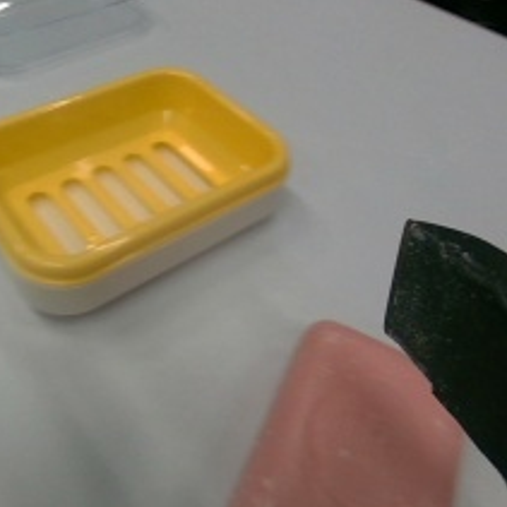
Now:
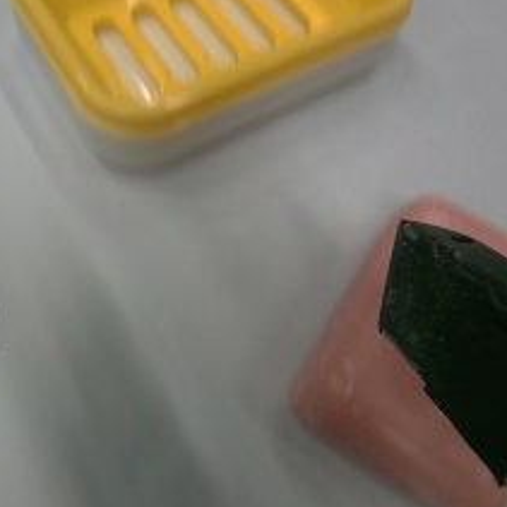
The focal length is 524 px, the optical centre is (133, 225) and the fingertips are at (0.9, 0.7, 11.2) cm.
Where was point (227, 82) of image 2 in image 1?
[147, 230]
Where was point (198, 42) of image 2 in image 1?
[120, 204]
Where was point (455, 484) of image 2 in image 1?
out of view
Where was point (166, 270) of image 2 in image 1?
[103, 407]
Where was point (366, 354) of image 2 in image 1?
[284, 469]
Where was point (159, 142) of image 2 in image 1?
[89, 288]
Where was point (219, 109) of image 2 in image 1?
[139, 256]
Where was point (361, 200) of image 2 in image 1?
[272, 330]
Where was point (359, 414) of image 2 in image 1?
out of view
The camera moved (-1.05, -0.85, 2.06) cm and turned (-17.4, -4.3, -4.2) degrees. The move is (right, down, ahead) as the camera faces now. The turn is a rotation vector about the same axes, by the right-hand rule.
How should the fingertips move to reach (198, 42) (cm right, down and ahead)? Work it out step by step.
Same point in image 1: (120, 204)
Lens distortion: small
Corrected for the turn = (120, 204) rotated by (17.4, 4.3, 4.2) degrees = (168, 38)
Disparity in x = 168 - 198 = -30 px
Pixels from centre = 168 - 133 = 35 px
Depth = (focal length · move right - pixels from centre · move ahead) / disparity = (524 · (-1.05) - 35 · 2.06) / (-30) = (-550.2 - 72.1) / (-30) = -622.3 / (-30) = 20.7 cm
Right of the camera = (x - centre x) · depth / focal length = (198 - 133) · 20.7 / 524 = 2.6 cm
Down from the camera = (y - centre y) · depth / focal length = (42 - 225) · 20.7 / 524 = -7.2 cm
From the fingertips = (right, down, depth) - fingertips = (2.6, -7.2, 20.7) - (0.9, 0.7, 11.2) = (1.7, -7.9, 9.5) cm
Would closing now pinch that exact spot? no
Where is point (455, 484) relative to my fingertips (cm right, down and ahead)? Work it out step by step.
Same point in image 1: out of view, so can't triangulate
Depth ≈ 12.2 cm
Right of the camera = (x - centre x) · depth / focal length = (455 - 133) · 12.2 / 524 = 7.5 cm
Down from the camera = (y - centre y) · depth / focal length = (484 - 225) · 12.2 / 524 = 6.0 cm
From the fingertips = (right, down, depth) - fingertips = (7.5, 6.0, 12.2) - (0.9, 0.7, 11.2) = (6.6, 5.3, 1.0) cm
Would closing now pinch that exact spot? no
